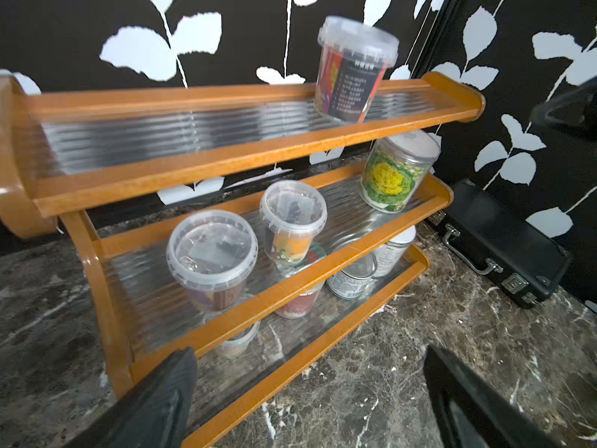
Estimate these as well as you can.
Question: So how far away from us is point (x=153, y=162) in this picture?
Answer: It's about 149 mm away.

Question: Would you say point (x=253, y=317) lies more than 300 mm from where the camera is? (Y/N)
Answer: N

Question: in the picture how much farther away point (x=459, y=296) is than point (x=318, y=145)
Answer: That's about 298 mm.

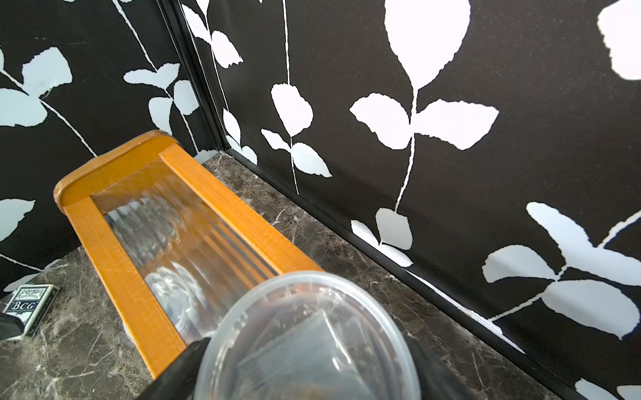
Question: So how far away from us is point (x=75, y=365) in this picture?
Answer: It's about 374 mm away.

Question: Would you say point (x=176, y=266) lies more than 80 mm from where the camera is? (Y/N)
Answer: Y

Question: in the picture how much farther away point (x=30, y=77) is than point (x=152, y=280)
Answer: That's about 231 mm.

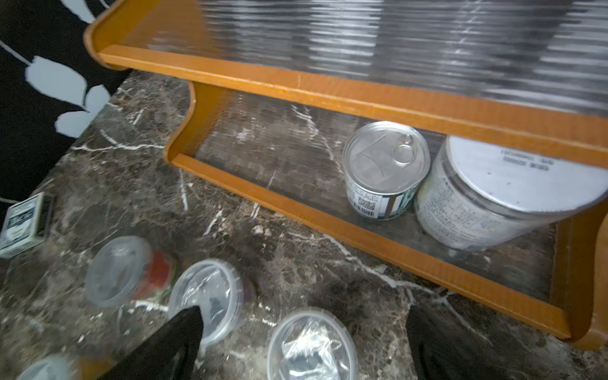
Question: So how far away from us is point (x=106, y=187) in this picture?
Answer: It's about 382 mm away.

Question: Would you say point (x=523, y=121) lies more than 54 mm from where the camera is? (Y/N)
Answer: Y

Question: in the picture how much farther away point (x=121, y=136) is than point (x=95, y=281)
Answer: That's about 204 mm.

